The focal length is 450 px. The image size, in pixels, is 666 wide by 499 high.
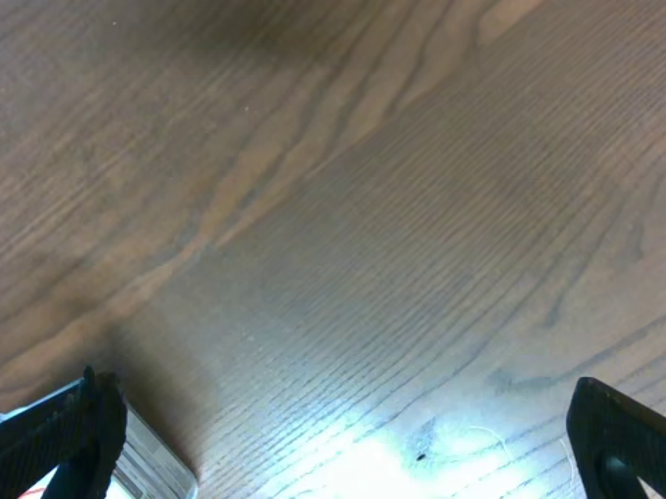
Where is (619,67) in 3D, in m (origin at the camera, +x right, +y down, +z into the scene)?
(0.190, -0.121, 0.290)

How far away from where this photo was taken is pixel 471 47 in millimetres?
291

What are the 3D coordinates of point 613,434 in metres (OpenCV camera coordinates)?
(0.050, 0.033, 0.079)

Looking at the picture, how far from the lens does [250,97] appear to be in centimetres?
29.5

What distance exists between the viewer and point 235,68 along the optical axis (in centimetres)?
29.4

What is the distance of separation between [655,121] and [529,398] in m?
0.205

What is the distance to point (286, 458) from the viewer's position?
0.308 meters

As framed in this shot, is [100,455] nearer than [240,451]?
Yes

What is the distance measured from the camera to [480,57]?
29.1cm

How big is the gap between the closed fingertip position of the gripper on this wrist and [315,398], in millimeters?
221

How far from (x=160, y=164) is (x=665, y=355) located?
14.40 inches

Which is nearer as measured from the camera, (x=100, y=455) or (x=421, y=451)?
(x=100, y=455)

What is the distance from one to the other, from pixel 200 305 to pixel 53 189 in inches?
4.85

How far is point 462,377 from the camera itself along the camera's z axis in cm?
30.3

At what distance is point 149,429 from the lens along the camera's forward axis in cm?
30.5

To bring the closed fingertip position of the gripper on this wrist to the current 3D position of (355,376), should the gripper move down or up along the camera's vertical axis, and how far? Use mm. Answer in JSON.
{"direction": "down", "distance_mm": 51}

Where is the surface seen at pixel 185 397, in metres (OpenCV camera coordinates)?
(-0.100, 0.100, 0.306)

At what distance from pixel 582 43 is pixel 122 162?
313 millimetres

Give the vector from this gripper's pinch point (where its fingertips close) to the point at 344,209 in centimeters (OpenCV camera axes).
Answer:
(0.5, -6.1, 20.3)

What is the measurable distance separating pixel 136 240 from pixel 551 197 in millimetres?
277

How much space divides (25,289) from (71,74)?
5.71 inches

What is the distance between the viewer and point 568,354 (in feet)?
0.989

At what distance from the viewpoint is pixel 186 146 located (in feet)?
0.974

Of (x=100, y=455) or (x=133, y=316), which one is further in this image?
(x=133, y=316)

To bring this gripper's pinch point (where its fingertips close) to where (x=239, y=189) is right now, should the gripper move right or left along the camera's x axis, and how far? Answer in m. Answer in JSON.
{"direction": "left", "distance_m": 0.064}
